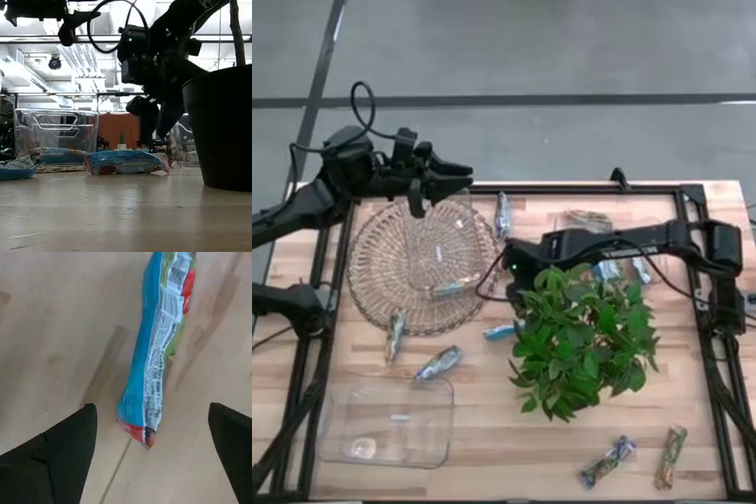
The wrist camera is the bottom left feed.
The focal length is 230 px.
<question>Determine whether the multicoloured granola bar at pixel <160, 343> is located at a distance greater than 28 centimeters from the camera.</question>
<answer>No.</answer>
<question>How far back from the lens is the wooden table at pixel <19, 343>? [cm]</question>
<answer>18.0</answer>
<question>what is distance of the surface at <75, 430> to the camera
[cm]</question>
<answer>7.8</answer>
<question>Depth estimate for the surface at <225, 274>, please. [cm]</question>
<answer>15.7</answer>
